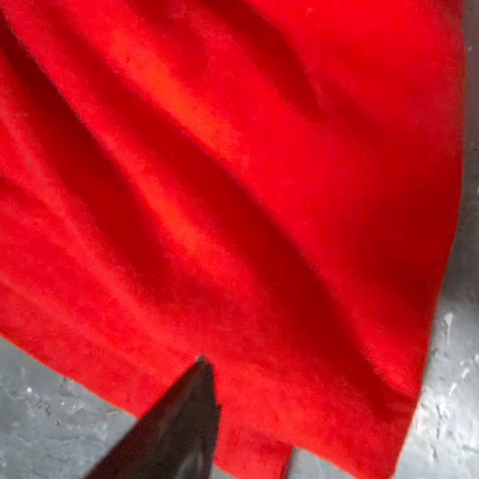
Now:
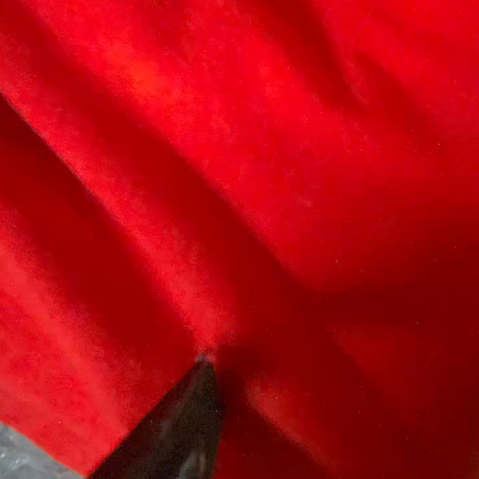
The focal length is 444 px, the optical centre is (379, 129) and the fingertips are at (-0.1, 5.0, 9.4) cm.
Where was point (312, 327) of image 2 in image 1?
[297, 275]
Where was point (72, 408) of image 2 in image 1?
[126, 341]
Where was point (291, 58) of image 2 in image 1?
[277, 83]
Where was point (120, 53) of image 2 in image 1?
[161, 84]
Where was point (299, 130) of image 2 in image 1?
[284, 132]
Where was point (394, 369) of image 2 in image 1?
[357, 303]
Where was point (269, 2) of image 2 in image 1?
[259, 46]
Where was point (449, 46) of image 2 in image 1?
[386, 71]
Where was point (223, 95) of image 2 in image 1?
[231, 110]
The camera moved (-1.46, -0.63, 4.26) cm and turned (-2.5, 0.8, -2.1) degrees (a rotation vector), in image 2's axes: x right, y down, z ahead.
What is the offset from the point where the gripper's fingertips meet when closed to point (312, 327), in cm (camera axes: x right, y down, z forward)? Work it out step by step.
In image 1: (297, 275)
Lens distortion: small
Without the rotation = (297, 275) rotated by (2.5, -0.8, 2.1) degrees = (287, 251)
Disparity in y = 251 - 327 = -76 px
Pixels from centre = 251 - 129 = 122 px
Depth = (focal length * move down - pixels from centre * move ahead) / disparity = (444 * (-0.63) - 122 * 4.26) / (-76) = (-279.72 - 519.72) / (-76) = -799.44 / (-76) = 10.5 cm
Right of the camera ~ -1.6 cm
Down from the camera ~ 4.4 cm
From the fingertips = (right, down, depth) - fingertips = (-1.6, 4.4, 10.5) - (-0.1, 5.0, 9.4) = (-1.5, -0.6, 1.1) cm
If I closed now, would that point be between the fingertips? maybe
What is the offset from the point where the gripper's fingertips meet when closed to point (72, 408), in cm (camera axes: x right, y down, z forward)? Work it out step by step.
In image 1: (126, 341)
Lens distortion: small
Without the rotation = (126, 341) rotated by (2.5, -0.8, 2.1) degrees = (115, 310)
Disparity in y = 310 - 408 = -98 px
Pixels from centre = 310 - 129 = 181 px
Depth = (focal length * move down - pixels from centre * move ahead) / disparity = (444 * (-0.63) - 181 * 4.26) / (-98) = (-279.72 - 771.06) / (-98) = -1050.78 / (-98) = 10.7 cm
Right of the camera ~ -7.4 cm
Down from the camera ~ 6.3 cm
From the fingertips = (right, down, depth) - fingertips = (-7.4, 6.3, 10.7) - (-0.1, 5.0, 9.4) = (-7.3, 1.3, 1.3) cm
If I closed now, would that point be between the fingertips? no
